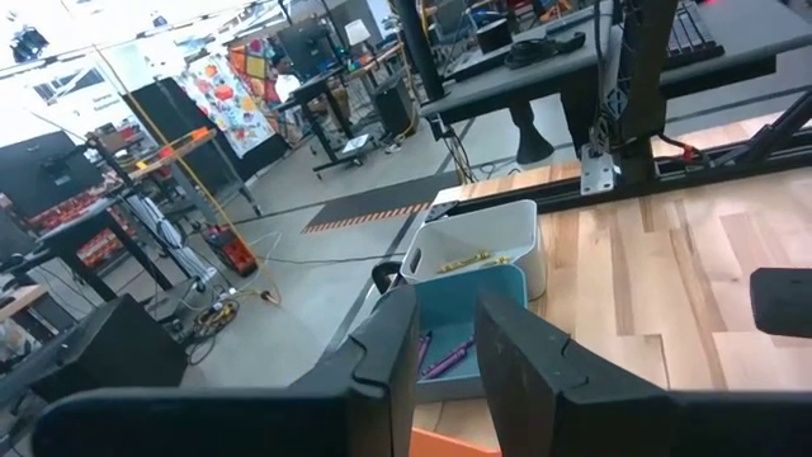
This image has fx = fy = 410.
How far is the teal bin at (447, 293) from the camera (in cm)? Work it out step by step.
Real size ≈ 15.0 cm
Edges: (470, 272), (473, 397)
Apparent size = √((473 − 470)² + (397 − 272)²) = 125 px
Distance from the camera = focal length × real size / apparent size = 410 × 15.0 / 125 = 49.2 cm
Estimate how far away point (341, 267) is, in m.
2.72
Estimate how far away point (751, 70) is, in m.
0.75
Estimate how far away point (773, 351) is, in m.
0.37
